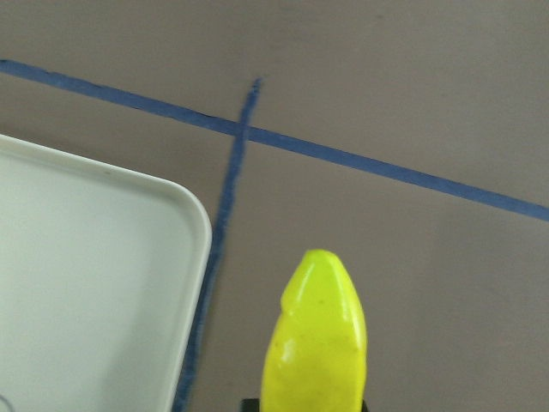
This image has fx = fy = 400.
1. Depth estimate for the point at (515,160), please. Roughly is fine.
approx. 29 centimeters
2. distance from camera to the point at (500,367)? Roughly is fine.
approx. 27 centimeters
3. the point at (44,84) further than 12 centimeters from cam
yes
